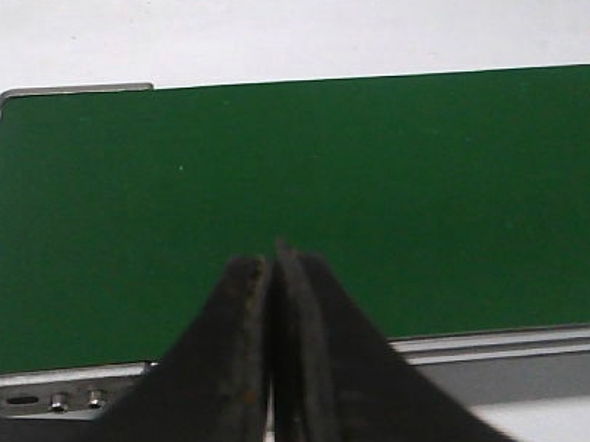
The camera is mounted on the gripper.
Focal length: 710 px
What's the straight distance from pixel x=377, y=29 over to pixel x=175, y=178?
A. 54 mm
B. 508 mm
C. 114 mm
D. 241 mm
D
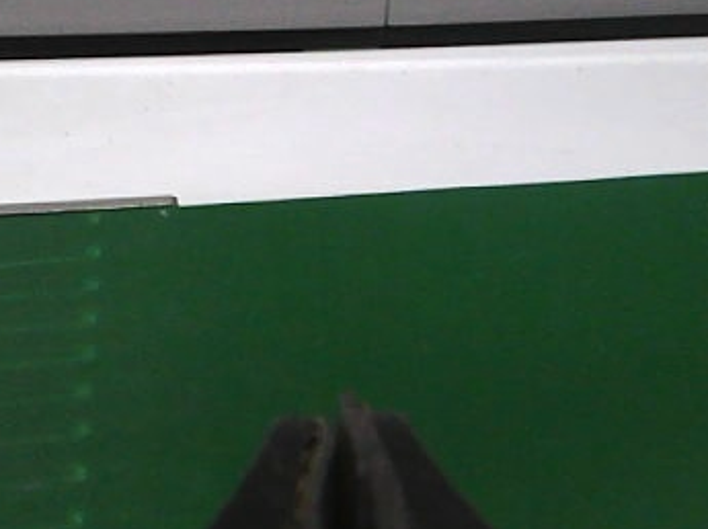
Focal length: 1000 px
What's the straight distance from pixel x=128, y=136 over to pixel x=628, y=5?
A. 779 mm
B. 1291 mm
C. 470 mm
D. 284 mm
D
